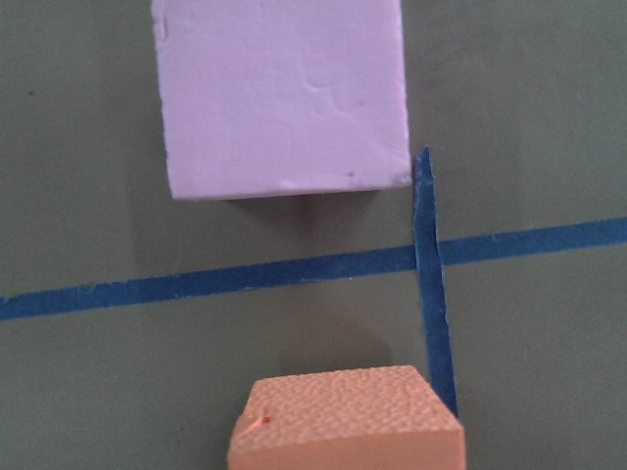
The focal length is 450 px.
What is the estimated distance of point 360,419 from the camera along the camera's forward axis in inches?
4.91

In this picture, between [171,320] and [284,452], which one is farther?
[171,320]

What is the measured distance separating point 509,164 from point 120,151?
149 mm

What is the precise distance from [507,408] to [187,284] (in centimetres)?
13.6

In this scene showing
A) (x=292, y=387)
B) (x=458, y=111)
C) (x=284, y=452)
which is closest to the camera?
(x=284, y=452)

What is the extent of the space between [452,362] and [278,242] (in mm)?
84

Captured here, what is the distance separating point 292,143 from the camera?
11.5 cm

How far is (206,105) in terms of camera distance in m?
0.12

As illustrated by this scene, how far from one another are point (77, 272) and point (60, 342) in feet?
0.10

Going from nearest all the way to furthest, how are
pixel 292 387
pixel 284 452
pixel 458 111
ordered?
pixel 284 452 < pixel 292 387 < pixel 458 111

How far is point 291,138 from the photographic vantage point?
11.5 cm

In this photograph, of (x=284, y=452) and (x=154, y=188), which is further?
(x=154, y=188)

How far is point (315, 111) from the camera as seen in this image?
11.5cm

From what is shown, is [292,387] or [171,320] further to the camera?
[171,320]

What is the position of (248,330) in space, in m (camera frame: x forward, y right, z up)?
(0.180, -0.026, -0.037)

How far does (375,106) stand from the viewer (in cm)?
11.5

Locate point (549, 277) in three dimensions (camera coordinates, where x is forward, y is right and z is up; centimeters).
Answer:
(17.8, 9.2, -1.6)

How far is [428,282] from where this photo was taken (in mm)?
178

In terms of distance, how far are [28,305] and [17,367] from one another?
26 millimetres

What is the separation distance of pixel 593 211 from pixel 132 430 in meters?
0.20

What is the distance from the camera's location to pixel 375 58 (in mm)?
114

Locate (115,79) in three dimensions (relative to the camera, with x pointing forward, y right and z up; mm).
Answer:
(173, -75, 60)

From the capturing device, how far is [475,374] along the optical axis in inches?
7.10
